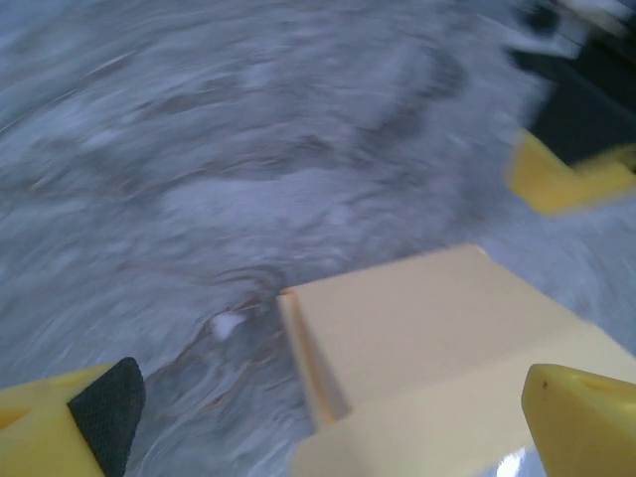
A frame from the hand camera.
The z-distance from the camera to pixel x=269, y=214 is 334 millimetres.
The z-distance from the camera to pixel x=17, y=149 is 339 millimetres.
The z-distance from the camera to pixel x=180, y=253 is 304 millimetres.
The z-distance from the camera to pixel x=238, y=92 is 414 millimetres.
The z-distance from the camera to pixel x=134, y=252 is 299 millimetres.
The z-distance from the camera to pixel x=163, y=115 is 383 millimetres.
